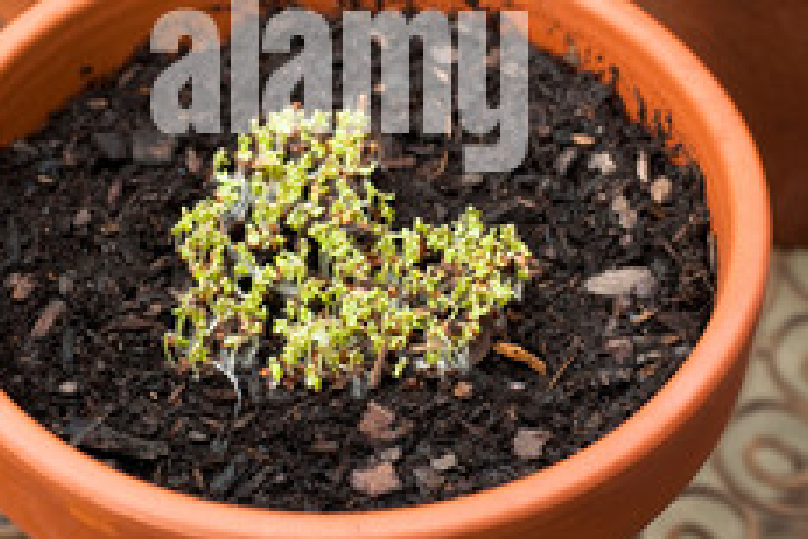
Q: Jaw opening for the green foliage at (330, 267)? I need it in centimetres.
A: 7.2
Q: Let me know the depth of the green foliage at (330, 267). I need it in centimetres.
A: 70.5
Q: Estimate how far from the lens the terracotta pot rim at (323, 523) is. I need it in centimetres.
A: 61.2
